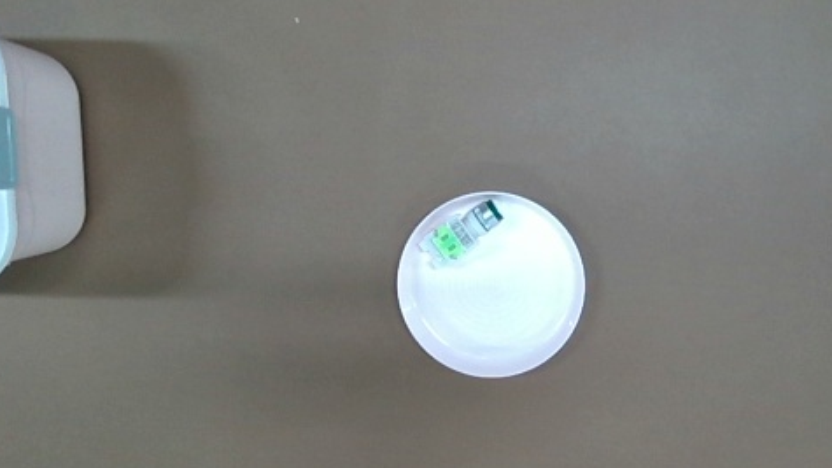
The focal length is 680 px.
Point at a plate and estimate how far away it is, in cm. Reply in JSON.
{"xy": [493, 312], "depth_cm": 68.3}
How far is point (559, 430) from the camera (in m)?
0.70
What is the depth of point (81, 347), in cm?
70.8
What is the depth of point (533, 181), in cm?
67.1
